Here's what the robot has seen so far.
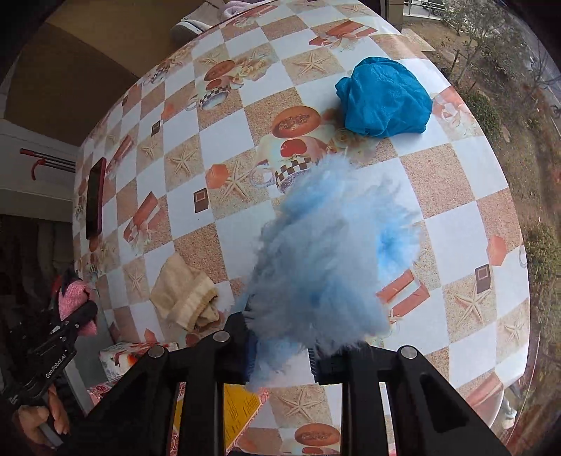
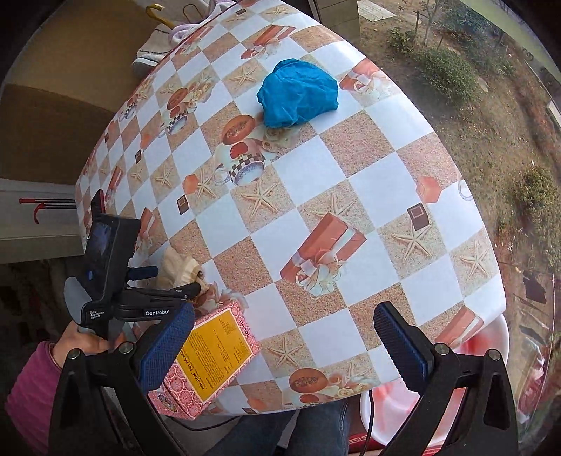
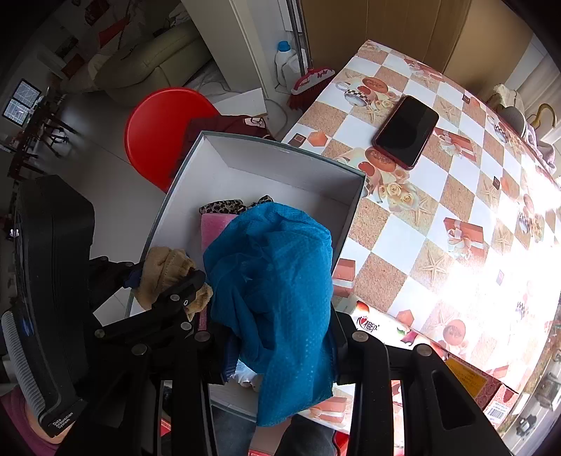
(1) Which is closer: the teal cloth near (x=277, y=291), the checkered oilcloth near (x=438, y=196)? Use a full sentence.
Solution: In the comparison between the teal cloth near (x=277, y=291) and the checkered oilcloth near (x=438, y=196), the closer to the camera is the teal cloth.
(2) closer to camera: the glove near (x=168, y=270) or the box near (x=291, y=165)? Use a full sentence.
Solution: Checking the glove near (x=168, y=270) against the box near (x=291, y=165), the one with less depth is the glove.
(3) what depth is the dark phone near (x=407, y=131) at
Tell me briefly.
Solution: The dark phone near (x=407, y=131) sits 11.1 inches from the camera.
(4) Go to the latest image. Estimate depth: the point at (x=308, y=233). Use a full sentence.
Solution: In camera coordinates, the point at (x=308, y=233) has a depth of 3.6 inches.
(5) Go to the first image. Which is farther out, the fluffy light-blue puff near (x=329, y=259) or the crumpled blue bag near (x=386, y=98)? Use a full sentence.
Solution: Between the fluffy light-blue puff near (x=329, y=259) and the crumpled blue bag near (x=386, y=98), the object deeper in the scene is the crumpled blue bag.
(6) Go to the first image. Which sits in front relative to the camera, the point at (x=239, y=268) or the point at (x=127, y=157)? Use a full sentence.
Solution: Looking at the point at (x=239, y=268) and the point at (x=127, y=157), what sits nearer the lens is the point at (x=239, y=268).
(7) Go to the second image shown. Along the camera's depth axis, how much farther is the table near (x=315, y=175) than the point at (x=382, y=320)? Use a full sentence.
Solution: The distance from the camera to the table near (x=315, y=175) exceeds that to the point at (x=382, y=320) by 5.6 inches.
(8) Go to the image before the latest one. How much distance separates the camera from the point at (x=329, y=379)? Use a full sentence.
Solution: The point at (x=329, y=379) lies at roughly 9.1 inches from the camera.
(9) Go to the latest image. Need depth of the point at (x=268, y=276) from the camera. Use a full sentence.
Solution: The estimated depth of the point at (x=268, y=276) from the camera is 3.3 inches.
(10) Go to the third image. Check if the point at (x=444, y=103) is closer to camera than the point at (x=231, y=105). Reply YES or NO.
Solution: YES
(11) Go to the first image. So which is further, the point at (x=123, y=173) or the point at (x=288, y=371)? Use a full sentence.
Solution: Comparing the point at (x=123, y=173) with the point at (x=288, y=371), the object at greater depth is the point at (x=123, y=173).
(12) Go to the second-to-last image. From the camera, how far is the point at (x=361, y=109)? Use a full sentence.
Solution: Relative to the camera, the point at (x=361, y=109) sits at a depth of 8.3 inches.
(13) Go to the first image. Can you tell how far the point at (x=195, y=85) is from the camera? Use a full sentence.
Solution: The photo places the point at (x=195, y=85) at a depth of 10.0 inches.
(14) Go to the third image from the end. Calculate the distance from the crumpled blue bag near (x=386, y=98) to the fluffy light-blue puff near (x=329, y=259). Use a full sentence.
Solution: The distance separating the crumpled blue bag near (x=386, y=98) and the fluffy light-blue puff near (x=329, y=259) is roughly 5.8 inches.
